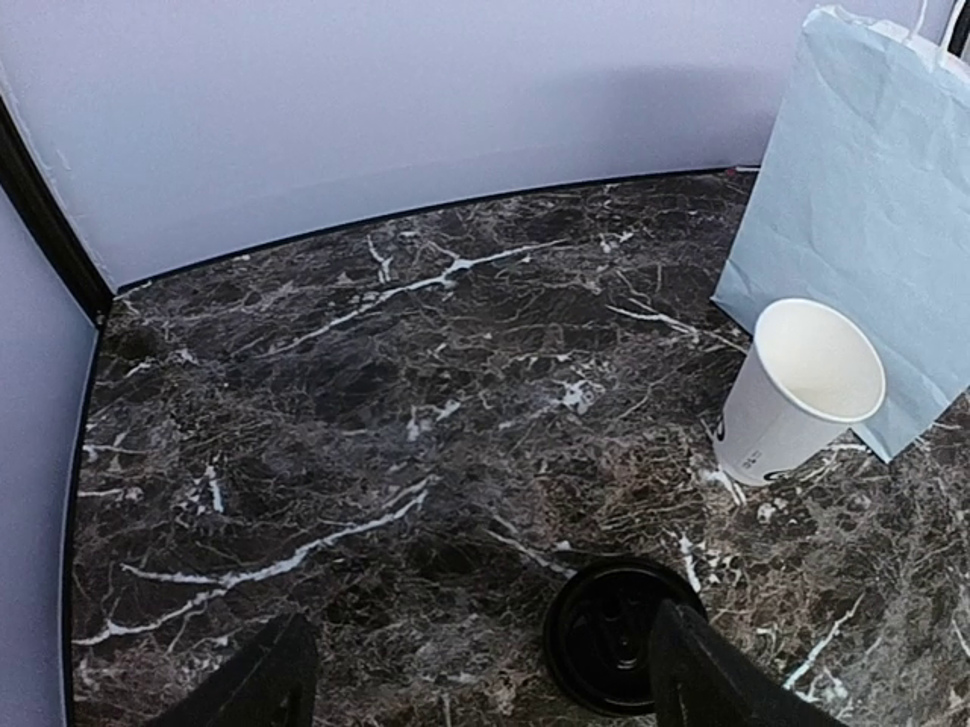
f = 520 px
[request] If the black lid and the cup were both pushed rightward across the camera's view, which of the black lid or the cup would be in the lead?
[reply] the cup
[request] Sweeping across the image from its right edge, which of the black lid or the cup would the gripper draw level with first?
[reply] the cup
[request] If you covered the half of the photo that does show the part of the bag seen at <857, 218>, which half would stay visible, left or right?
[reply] left
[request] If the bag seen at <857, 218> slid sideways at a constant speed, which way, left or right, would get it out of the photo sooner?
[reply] right
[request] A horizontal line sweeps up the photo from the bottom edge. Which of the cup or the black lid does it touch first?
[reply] the black lid
